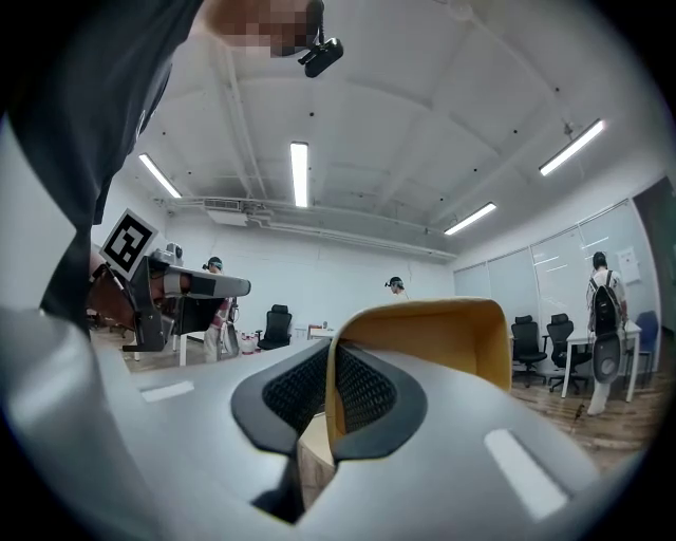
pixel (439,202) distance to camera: 12 ft
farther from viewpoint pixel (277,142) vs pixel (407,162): pixel (407,162)
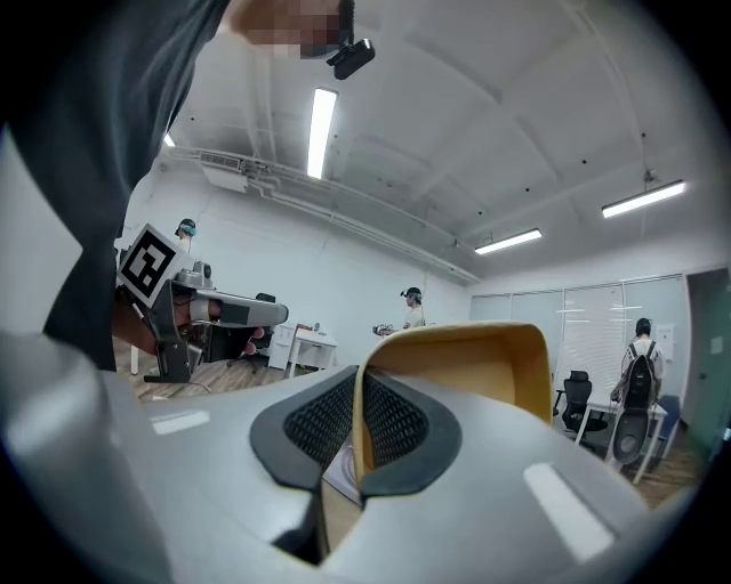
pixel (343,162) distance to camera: 10 ft
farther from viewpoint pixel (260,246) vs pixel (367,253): pixel (367,253)
